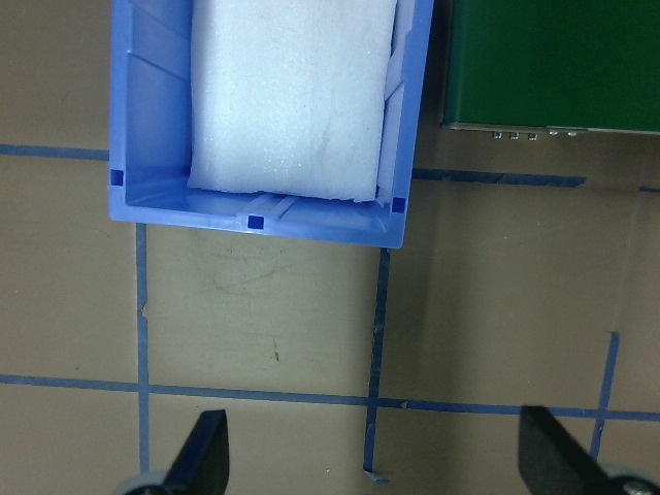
To center the white foam on the tool axis, the gripper moves 0.050 m left and 0.178 m up.
Projected onto the approach axis, the distance from the fingertips to the white foam comes to 0.263 m.
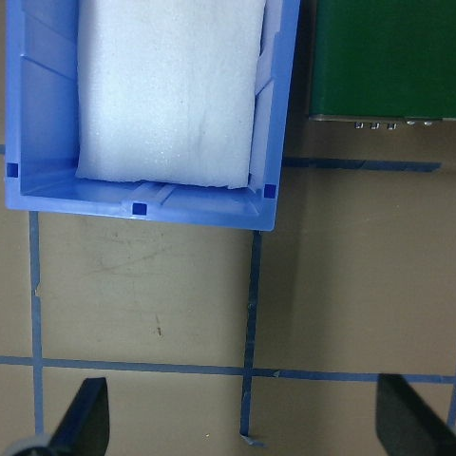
To center the white foam on the tool axis, the gripper moves 0.049 m left and 0.178 m up.
Projected onto the approach axis, the distance from the fingertips to the white foam comes to 0.266 m.
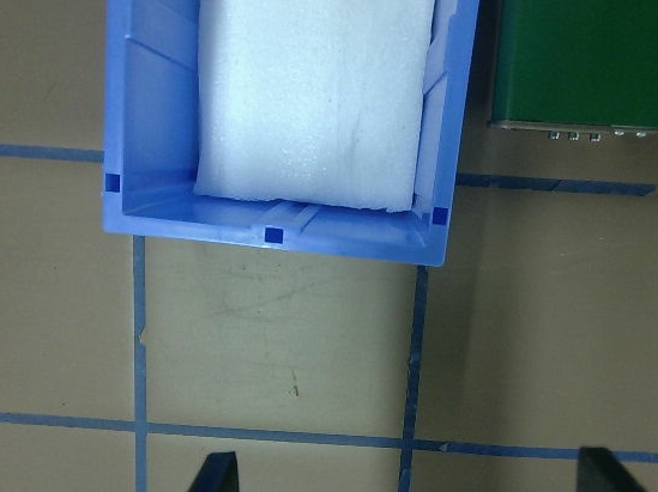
To center the white foam on the tool axis, the gripper moves 0.049 m left and 0.178 m up.
Projected onto the approach axis, the distance from the fingertips to the white foam comes to 0.264 m.
